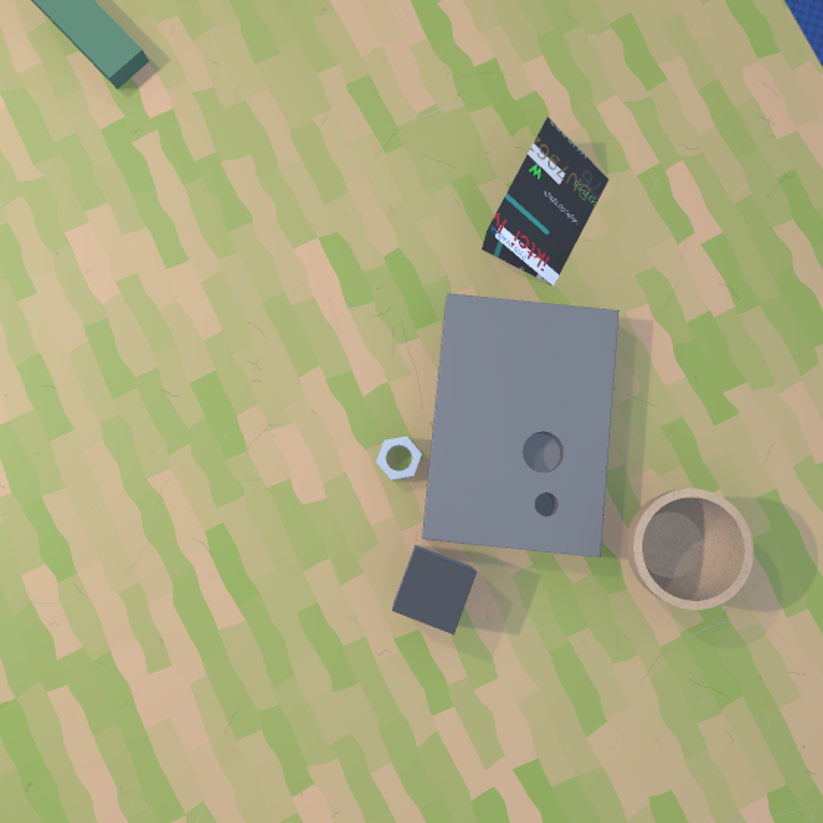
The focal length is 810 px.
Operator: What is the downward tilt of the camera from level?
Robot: approx. 84 deg
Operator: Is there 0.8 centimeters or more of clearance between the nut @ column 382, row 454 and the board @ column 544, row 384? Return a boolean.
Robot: false
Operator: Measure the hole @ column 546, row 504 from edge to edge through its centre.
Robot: approx. 1.1 centimeters
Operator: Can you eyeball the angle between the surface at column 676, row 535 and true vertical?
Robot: approx. 90 deg
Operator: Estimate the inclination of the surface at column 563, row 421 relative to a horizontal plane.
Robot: approx. 0 deg
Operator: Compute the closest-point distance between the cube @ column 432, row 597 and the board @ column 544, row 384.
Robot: approx. 0.4 centimeters
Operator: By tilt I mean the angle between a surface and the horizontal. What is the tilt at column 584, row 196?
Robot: approx. 36 deg
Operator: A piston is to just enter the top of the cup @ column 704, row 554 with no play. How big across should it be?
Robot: approx. 4.5 centimeters
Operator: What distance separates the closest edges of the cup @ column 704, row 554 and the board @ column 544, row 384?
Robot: approx. 1.1 centimeters
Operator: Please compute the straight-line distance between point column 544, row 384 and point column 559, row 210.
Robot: approx. 8.9 centimeters
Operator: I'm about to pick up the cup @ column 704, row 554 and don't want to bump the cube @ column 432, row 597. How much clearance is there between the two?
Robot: approx. 6.9 centimeters
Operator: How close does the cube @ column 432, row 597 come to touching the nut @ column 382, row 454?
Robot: approx. 3.3 centimeters
